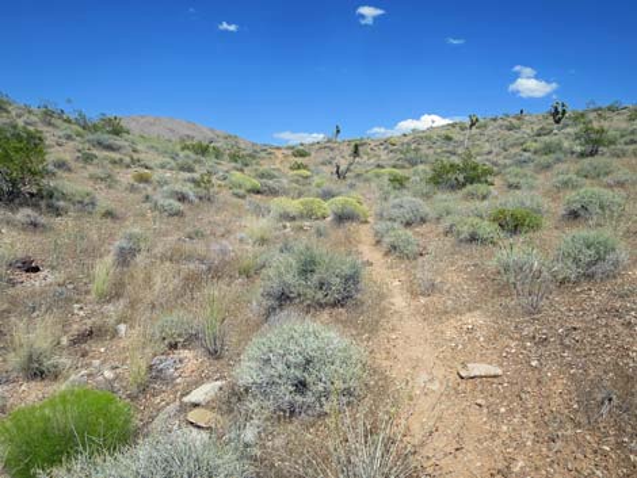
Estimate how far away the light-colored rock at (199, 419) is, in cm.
345.7
